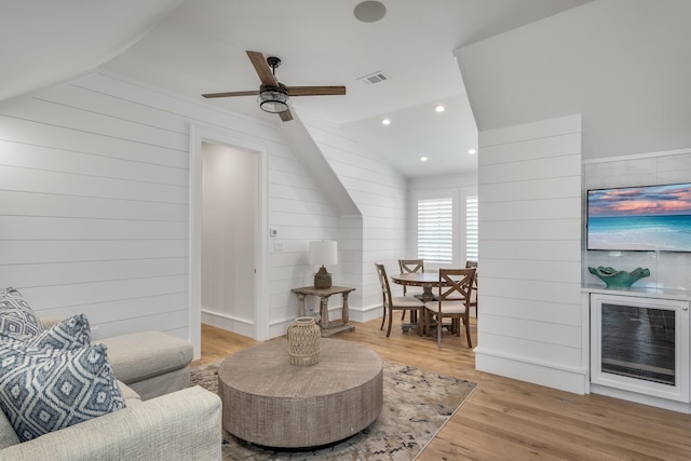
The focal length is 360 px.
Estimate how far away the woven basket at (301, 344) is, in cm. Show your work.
Edge pixels: (304, 316), (304, 366)
Real size ≈ 34.3 cm
Apparent size = 366 - 316 = 50 px
Distance = focal length * real size / apparent size = 360 * 34.3 / 50 = 247.0 cm
